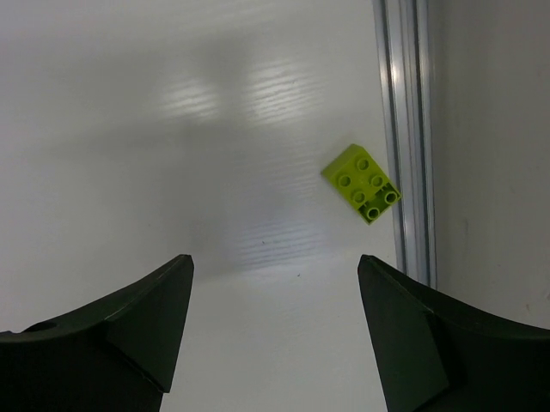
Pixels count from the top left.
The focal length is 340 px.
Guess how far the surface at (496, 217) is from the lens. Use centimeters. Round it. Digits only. 23
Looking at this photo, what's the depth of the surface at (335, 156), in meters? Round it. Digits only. 0.24
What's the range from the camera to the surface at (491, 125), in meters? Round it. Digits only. 0.21
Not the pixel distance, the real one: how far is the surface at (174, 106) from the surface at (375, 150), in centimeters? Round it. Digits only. 14
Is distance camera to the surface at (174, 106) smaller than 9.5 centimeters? no
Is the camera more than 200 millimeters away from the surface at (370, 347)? yes
